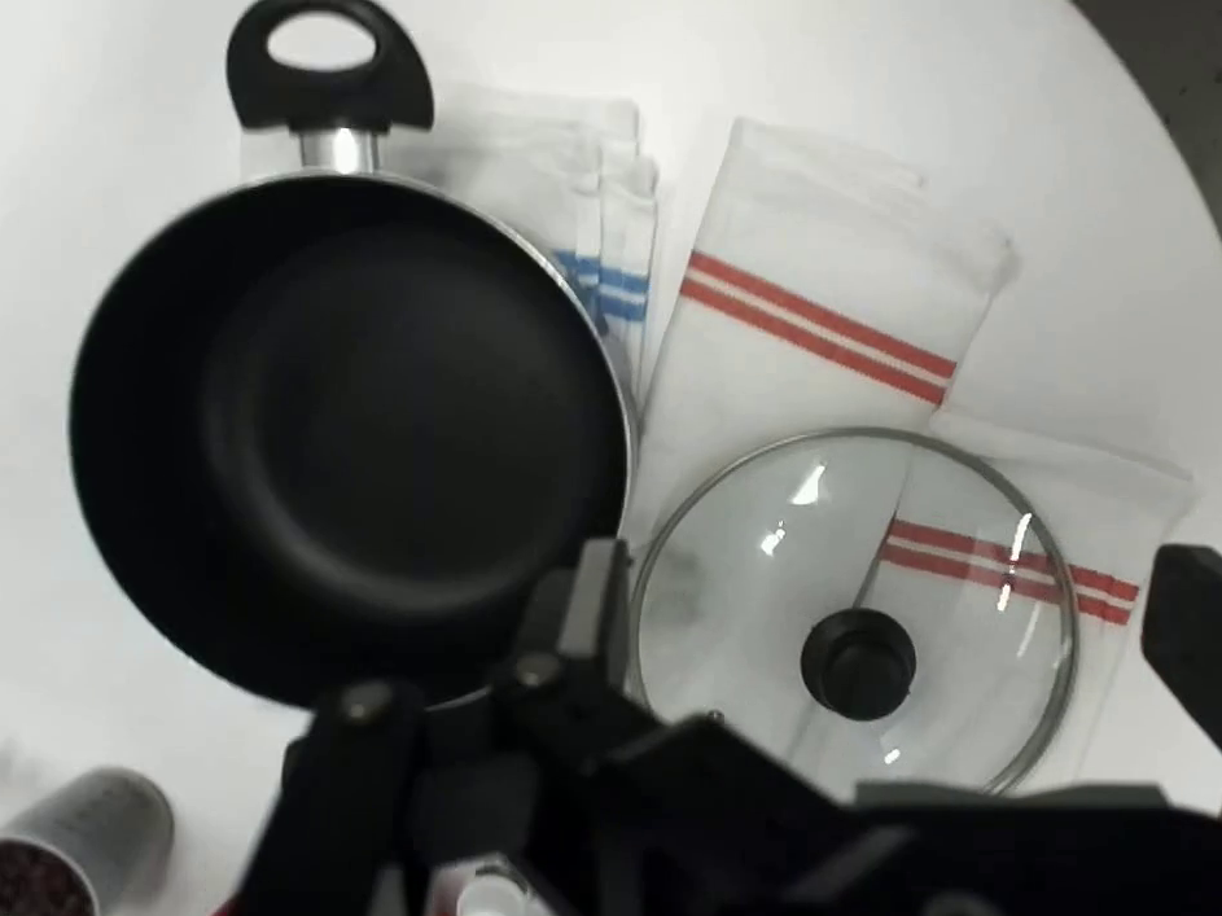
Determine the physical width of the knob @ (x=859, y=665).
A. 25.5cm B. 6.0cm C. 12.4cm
B

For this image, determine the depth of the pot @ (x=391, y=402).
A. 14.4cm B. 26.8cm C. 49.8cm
C

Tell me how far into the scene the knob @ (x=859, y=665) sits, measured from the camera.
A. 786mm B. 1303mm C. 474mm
C

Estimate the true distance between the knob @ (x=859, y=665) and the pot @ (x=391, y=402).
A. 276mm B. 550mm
A

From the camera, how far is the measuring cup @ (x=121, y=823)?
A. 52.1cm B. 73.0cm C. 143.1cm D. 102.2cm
A

